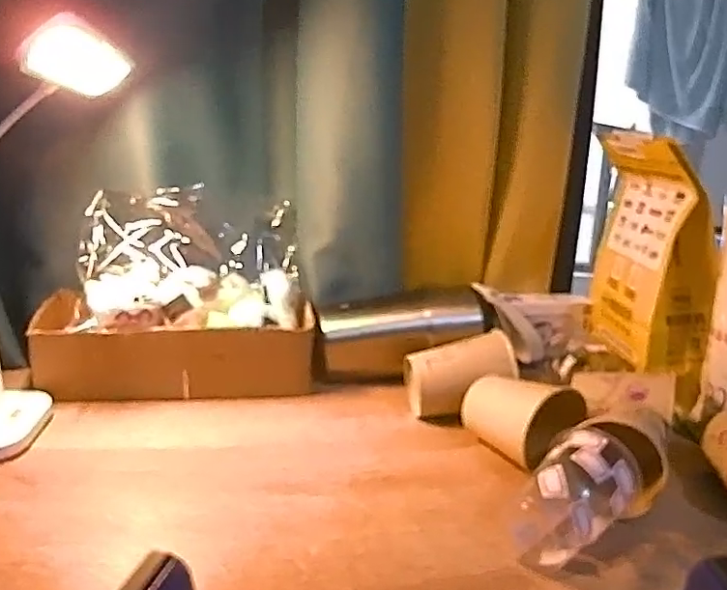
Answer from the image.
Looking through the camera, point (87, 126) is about 0.501 meters away.
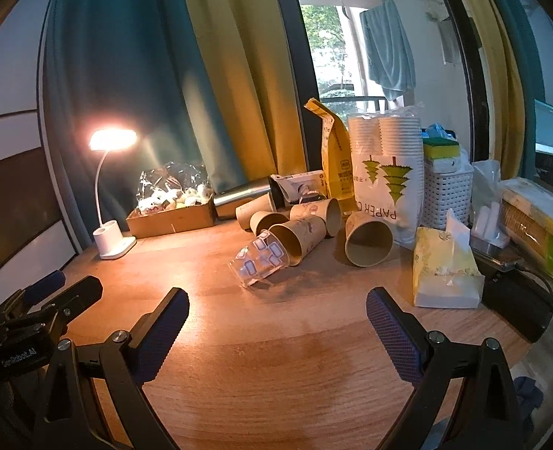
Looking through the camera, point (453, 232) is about 0.218 meters away.
